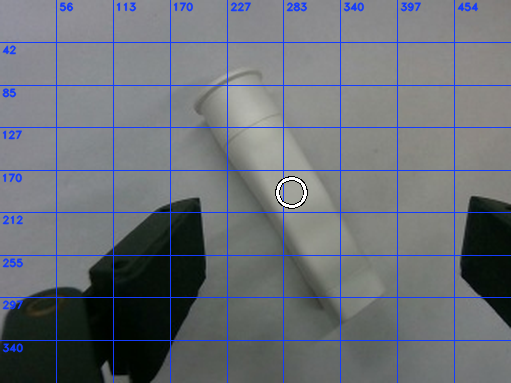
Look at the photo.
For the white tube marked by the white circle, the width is 21 millimeters.
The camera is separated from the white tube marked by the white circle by 112 millimeters.
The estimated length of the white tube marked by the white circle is 87 millimeters.
